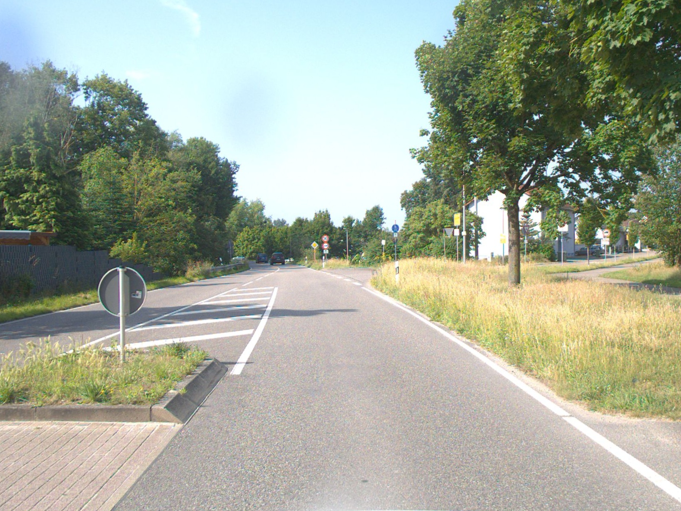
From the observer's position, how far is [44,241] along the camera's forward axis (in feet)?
83.7

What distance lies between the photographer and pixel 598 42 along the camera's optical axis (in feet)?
21.5

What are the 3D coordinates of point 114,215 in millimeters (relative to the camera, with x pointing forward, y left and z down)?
(40650, 12996, -2196)

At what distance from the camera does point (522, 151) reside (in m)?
19.6

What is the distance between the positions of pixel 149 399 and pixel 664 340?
6310mm

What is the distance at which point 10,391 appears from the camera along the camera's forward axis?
642 centimetres

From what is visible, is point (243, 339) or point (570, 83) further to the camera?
point (243, 339)

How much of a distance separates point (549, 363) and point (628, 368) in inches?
42.9

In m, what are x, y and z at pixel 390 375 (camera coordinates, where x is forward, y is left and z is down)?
(8.20, -0.60, 1.35)

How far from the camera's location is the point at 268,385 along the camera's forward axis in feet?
24.9

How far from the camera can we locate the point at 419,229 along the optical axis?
63.1 m

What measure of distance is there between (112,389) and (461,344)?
5640mm

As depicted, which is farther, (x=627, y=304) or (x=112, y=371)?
(x=627, y=304)

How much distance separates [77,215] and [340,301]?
16.0 m

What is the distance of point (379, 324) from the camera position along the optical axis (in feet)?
44.0

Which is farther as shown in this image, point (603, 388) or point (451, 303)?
point (451, 303)

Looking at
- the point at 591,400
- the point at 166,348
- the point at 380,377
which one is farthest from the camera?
the point at 166,348

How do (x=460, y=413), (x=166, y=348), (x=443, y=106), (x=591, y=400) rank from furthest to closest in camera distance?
(x=443, y=106) → (x=166, y=348) → (x=591, y=400) → (x=460, y=413)

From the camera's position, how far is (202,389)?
7073 millimetres

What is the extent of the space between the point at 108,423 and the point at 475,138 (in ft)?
63.2

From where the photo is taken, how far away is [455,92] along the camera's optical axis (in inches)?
808

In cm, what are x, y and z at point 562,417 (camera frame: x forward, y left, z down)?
(603, -194, 136)

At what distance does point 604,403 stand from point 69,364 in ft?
18.1
